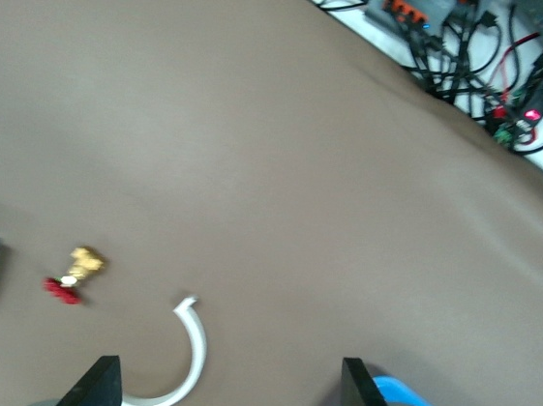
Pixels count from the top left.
> Given the gripper's current pointing direction, how far ahead of the fingertips is the red handle located at (63, 291)?
a) 312 millimetres b) 491 millimetres c) 198 millimetres d) 773 millimetres
a
> Camera view: the red handle located at (63, 291) left or right of the gripper?
a) right b) left
b
